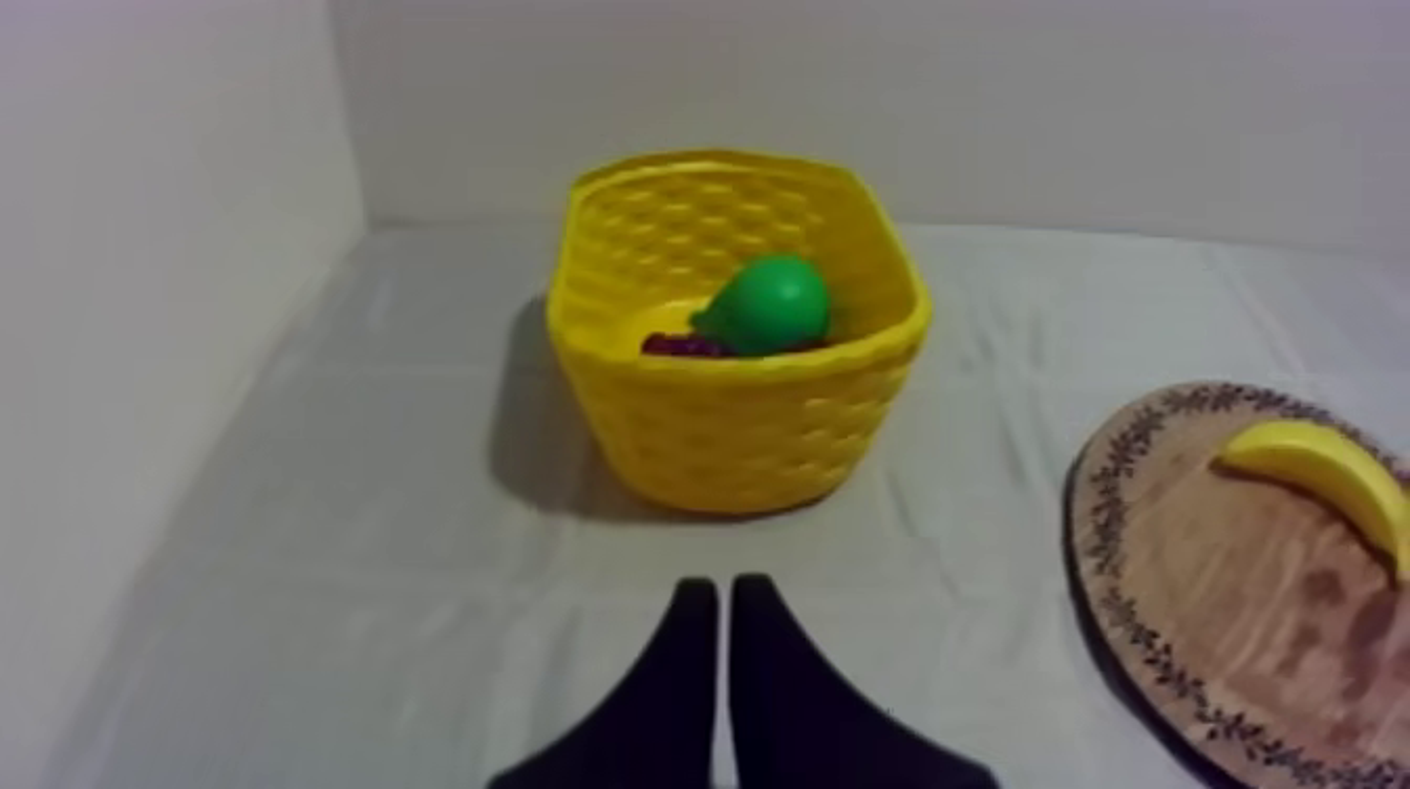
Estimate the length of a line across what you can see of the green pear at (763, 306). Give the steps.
Actual size ≈ 9.5 cm
Edge pixels: (690, 321), (828, 293)
Apparent size = √((828 - 690)² + (321 - 293)²) = 141 px
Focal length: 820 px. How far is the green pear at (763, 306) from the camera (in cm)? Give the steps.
Depth = focal length · actual size / apparent size = 820 · 9.5 / 141 = 55.2 cm
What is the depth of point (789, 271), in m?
0.516
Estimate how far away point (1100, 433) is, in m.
0.474
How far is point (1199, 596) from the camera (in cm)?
37.4
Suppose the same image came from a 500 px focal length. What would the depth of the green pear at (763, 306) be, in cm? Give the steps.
Depth = focal length · actual size / apparent size = 500 · 9.5 / 141 = 33.7 cm
